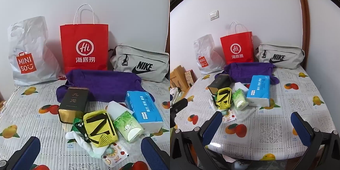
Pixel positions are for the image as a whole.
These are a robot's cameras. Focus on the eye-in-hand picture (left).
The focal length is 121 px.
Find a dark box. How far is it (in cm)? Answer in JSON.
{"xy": [73, 104], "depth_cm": 35.2}
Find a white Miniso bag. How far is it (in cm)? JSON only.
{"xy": [28, 53], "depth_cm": 42.9}
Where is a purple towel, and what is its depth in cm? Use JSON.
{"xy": [103, 85], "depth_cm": 54.7}
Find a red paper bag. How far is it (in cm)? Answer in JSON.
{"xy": [85, 45], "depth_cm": 52.7}
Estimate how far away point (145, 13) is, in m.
0.54
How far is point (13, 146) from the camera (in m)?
0.29
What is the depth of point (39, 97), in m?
0.48
